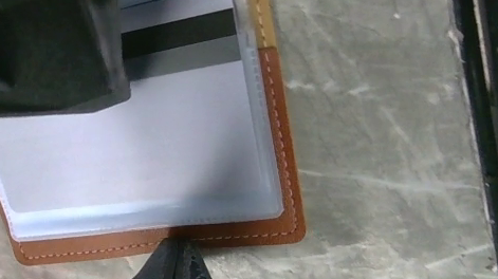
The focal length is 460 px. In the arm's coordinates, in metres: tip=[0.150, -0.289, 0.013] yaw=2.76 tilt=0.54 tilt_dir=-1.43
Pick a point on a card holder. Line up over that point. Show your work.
Card holder: at (173, 166)
Where the gripper would land: (185, 243)
Gap right in the image ≈ -0.003 m
Gap up in the image ≈ 0.028 m
Image right, in the arm's axes = (cos(yaw), sin(yaw)) = (cos(2.76), sin(2.76)) = (-0.928, 0.372)
Image up, in the arm's axes = (-sin(yaw), cos(yaw)) = (-0.372, -0.928)
Move = gap right · image right + gap up · image up = -0.003 · (-0.928, 0.372) + 0.028 · (-0.372, -0.928) = (-0.008, -0.027) m
New position = tip + move = (0.150, -0.289) + (-0.008, -0.027) = (0.142, -0.316) m
Length of the move = √((-0.008)² + (-0.027)²) = 0.028 m
Lined up already (within 0.02 m)? 0.028 ≥ 0.02, so no
